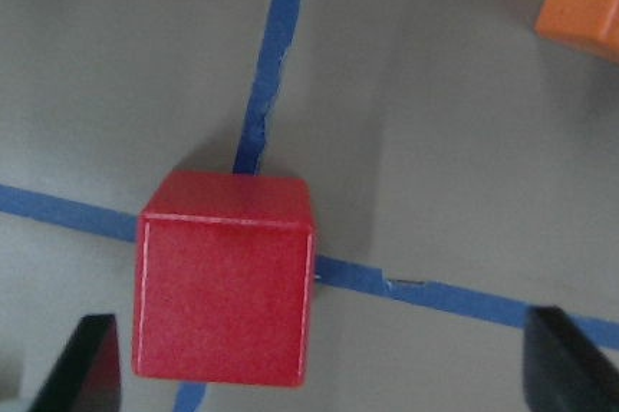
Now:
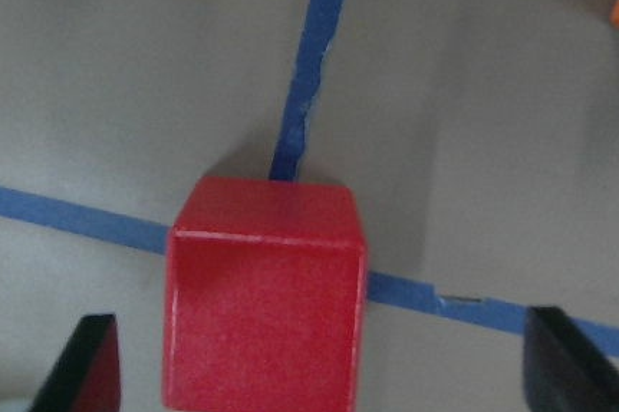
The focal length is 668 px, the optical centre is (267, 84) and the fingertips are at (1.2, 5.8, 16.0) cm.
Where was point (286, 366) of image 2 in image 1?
[244, 335]
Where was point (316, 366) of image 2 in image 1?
[271, 334]
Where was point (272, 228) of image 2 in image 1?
[232, 212]
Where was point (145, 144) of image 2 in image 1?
[120, 141]
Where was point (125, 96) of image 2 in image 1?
[102, 98]
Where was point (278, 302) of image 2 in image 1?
[236, 277]
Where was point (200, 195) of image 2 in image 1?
[168, 185]
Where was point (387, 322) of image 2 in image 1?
[339, 303]
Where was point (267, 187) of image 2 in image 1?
[230, 178]
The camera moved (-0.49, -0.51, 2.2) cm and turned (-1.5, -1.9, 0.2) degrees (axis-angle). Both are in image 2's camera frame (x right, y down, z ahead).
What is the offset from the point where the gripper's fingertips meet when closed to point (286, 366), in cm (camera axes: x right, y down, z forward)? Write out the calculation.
In image 1: (244, 335)
Lens distortion: small
Without the rotation = (244, 335) rotated by (1.5, 1.9, -0.2) degrees = (267, 315)
Parallax in y = 315 - 366 = -51 px
Pixels from centre = 315 - 84 = 231 px
Depth = (focal length * move down - pixels from centre * move ahead) / parallax = (668 * (-0.51) - 231 * 2.2) / (-51) = (-340.68 - 508.2) / (-51) = -848.88 / (-51) = 16.6 cm
Right of the camera = (x - centre x) * depth / focal length = (286 - 267) * 16.6 / 668 = 0.5 cm
Down from the camera = (y - centre y) * depth / focal length = (366 - 84) * 16.6 / 668 = 7.0 cm
From the fingertips = (right, down, depth) - fingertips = (0.5, 7.0, 16.6) - (1.2, 5.8, 16.0) = (-0.7, 1.2, 0.6) cm
Between the fingers? maybe
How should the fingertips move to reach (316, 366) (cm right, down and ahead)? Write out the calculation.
In image 1: (271, 334)
Lens distortion: small
Without the rotation = (271, 334) rotated by (1.5, 1.9, -0.2) degrees = (294, 314)
Parallax in y = 314 - 366 = -52 px
Pixels from centre = 314 - 84 = 230 px
Depth = (focal length * move down - pixels from centre * move ahead) / parallax = (668 * (-0.51) - 230 * 2.2) / (-52) = (-340.68 - 506) / (-52) = -846.68 / (-52) = 16.3 cm
Right of the camera = (x - centre x) * depth / focal length = (316 - 267) * 16.3 / 668 = 1.2 cm
Down from the camera = (y - centre y) * depth / focal length = (366 - 84) * 16.3 / 668 = 6.9 cm
From the fingertips = (right, down, depth) - fingertips = (1.2, 6.9, 16.3) - (1.2, 5.8, 16.0) = (0.0, 1.1, 0.3) cm
Between the fingers? maybe
